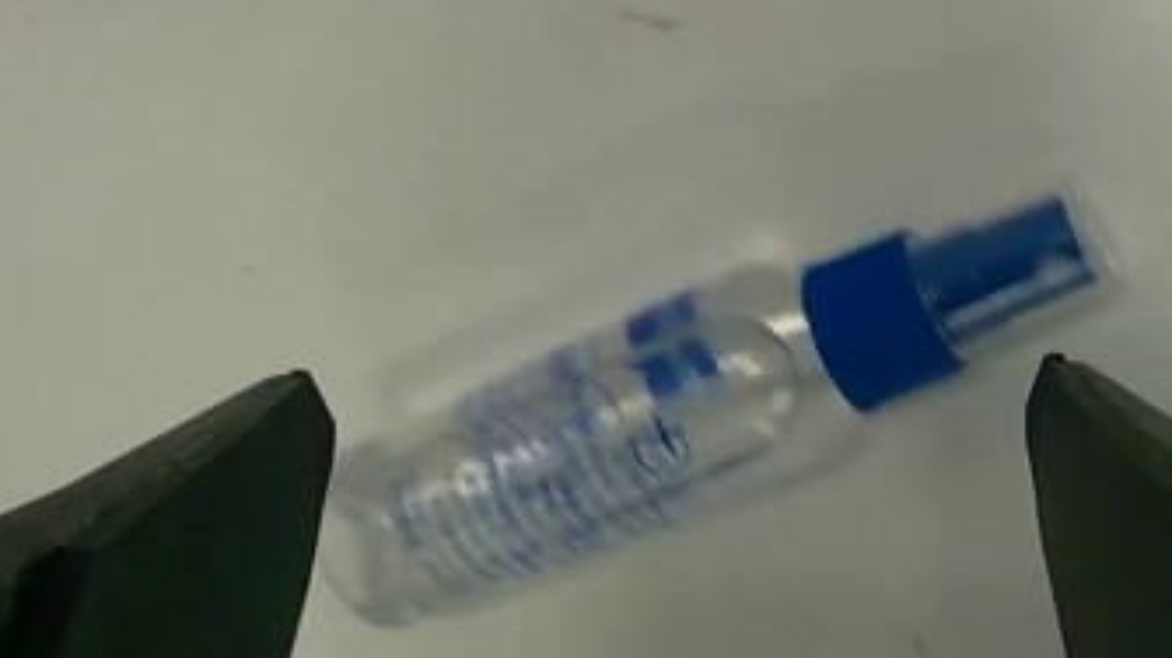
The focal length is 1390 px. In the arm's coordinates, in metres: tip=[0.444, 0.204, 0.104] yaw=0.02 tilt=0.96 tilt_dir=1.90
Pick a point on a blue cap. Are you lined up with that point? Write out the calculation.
Blue cap: at (900, 306)
Where the gripper would land if it went straight down: (835, 363)
Offset right in the image ~ 0.010 m
Offset up in the image ~ 0.009 m
Image right, in the arm's axes = (cos(yaw), sin(yaw)) = (cos(0.02), sin(0.02)) = (1.000, 0.020)
Image up, in the arm's axes = (-sin(yaw), cos(yaw)) = (-0.020, 1.000)
Move = offset right * image right + offset up * image up = 0.010 * (1.000, 0.020) + 0.009 * (-0.020, 1.000) = (0.010, 0.009) m
Target = tip + move = (0.444, 0.204) + (0.010, 0.009) = (0.454, 0.213) m
Length of the move = sqrt(0.010**2 + 0.009**2) = 0.013 m
Lined up (within 0.02 m)? 0.013 < 0.02, so yes
